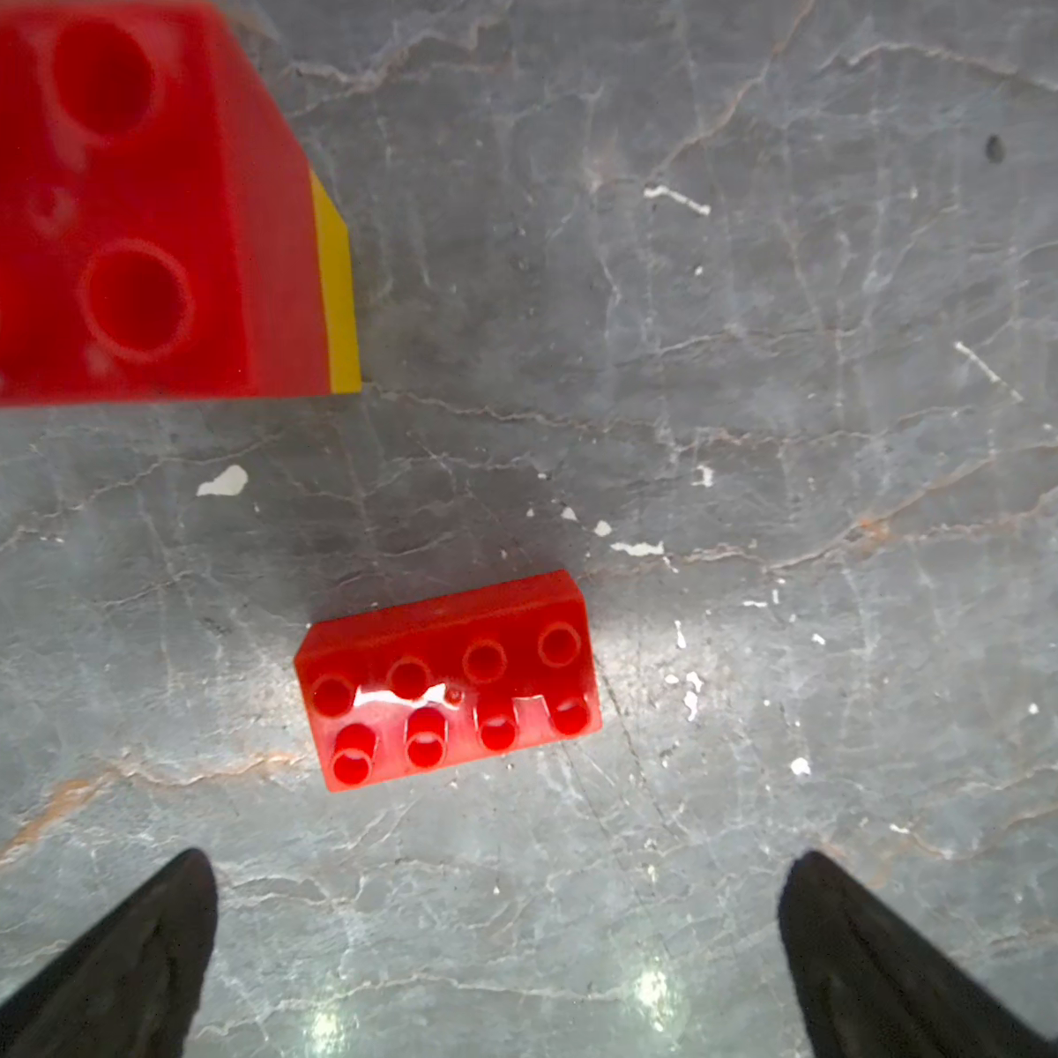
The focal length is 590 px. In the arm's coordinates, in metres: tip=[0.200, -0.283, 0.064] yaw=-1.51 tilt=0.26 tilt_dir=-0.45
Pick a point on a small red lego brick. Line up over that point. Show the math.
Small red lego brick: at (449, 679)
Spot straight below the gripper: (481, 741)
Error right in the picture ≈ -0.006 m
Error up in the picture ≈ 0.012 m
Picture right, in the arm's axes = (cos(yaw), sin(yaw)) = (cos(-1.51), sin(-1.51)) = (0.061, -0.998)
Picture up, in the arm's axes = (-sin(yaw), cos(yaw)) = (0.998, 0.061)
Move = error right * picture right + error up * picture up = -0.006 * (0.061, -0.998) + 0.012 * (0.998, 0.061) = (0.012, 0.007) m
New position = tip + move = (0.200, -0.283) + (0.012, 0.007) = (0.212, -0.276) m
Length of the move = sqrt(0.012^2 + 0.007^2) = 0.014 m
Lined up already (within 0.02 m)? 0.014 < 0.02, so yes
